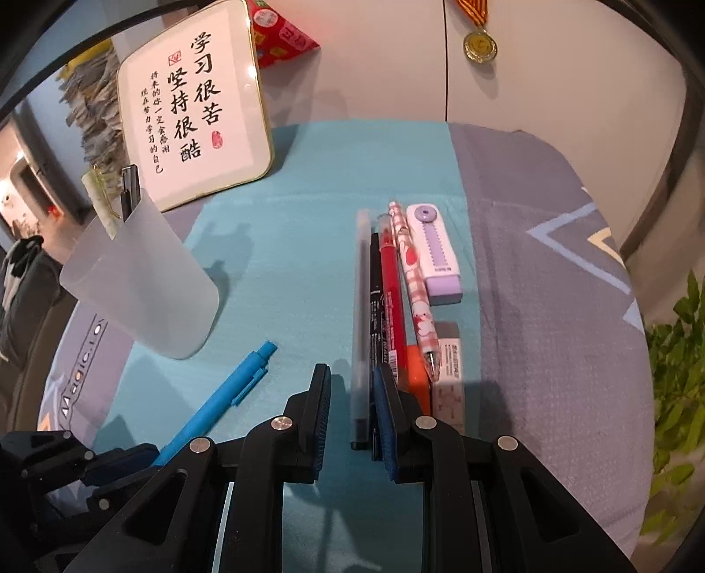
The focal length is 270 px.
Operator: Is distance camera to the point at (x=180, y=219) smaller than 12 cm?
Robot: Nope
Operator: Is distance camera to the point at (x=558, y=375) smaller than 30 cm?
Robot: Yep
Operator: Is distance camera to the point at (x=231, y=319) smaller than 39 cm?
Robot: Yep
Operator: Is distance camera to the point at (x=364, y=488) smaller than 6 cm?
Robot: Nope
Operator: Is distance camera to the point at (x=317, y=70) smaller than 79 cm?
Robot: Yep
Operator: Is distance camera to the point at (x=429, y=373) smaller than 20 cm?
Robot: Yep
